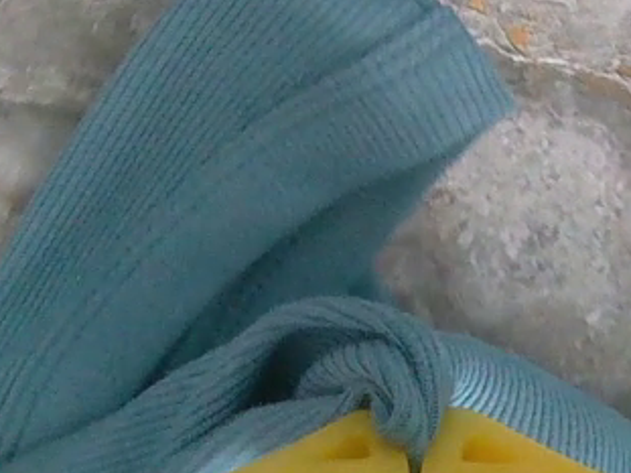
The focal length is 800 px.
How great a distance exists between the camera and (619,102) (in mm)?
176

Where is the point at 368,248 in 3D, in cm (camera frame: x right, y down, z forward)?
(1.1, 0.2, 16.2)

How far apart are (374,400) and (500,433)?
14mm

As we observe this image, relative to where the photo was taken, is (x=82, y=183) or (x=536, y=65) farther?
(x=536, y=65)

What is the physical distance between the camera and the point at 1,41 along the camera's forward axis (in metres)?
0.139

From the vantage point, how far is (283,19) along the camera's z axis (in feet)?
0.451

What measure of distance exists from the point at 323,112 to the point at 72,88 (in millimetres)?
45

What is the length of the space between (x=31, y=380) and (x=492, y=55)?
0.109 metres

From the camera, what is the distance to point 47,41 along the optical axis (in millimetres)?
141

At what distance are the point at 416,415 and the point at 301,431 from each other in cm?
1.5

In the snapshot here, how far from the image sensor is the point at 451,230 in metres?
0.177

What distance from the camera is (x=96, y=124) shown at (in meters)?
0.143

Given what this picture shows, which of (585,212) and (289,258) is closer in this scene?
(289,258)

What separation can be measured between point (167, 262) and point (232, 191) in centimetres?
1.8

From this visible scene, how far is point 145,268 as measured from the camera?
0.150m

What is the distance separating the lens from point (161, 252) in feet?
0.492

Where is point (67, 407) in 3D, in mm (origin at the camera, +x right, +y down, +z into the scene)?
(-45, 31, 157)

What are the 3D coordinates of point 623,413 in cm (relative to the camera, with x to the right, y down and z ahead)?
(8.4, 4.8, 21.3)

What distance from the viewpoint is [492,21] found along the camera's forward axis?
160mm

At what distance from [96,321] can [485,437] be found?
9.0 cm
